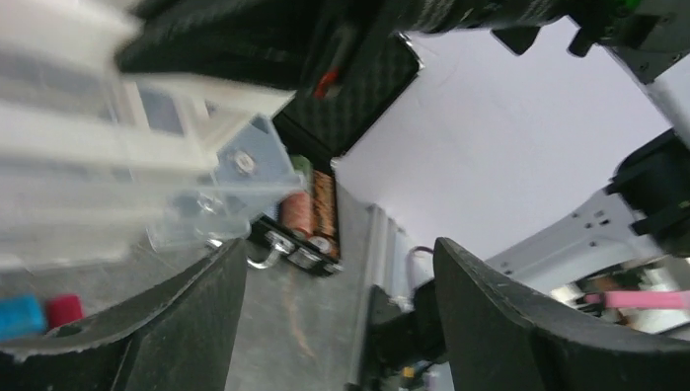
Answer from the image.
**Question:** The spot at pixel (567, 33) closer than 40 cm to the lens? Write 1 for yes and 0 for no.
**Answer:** 0

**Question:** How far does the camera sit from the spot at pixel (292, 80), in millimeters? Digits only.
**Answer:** 197

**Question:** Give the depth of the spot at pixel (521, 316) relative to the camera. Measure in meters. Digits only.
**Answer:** 0.08

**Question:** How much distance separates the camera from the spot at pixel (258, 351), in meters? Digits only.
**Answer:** 0.42

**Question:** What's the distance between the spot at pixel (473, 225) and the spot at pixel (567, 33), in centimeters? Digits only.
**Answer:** 36

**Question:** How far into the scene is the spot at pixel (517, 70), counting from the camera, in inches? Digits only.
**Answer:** 26

